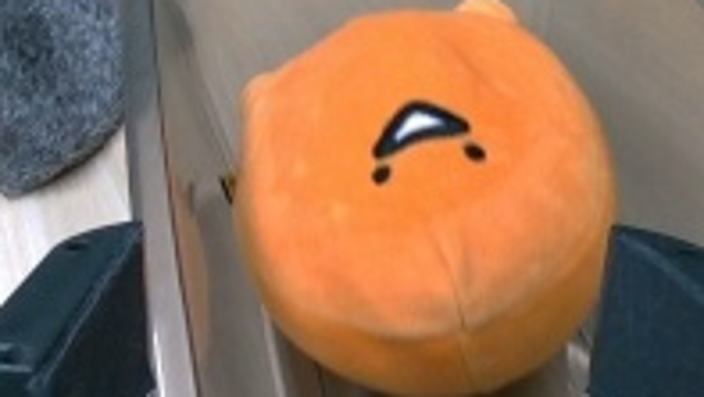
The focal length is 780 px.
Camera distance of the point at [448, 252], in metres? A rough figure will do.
0.20
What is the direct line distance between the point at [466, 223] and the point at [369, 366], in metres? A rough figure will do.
0.05
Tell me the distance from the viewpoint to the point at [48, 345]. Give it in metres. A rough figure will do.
0.07
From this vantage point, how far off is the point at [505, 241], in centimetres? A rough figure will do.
21
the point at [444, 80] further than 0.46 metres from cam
no
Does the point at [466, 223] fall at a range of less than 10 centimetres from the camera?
no
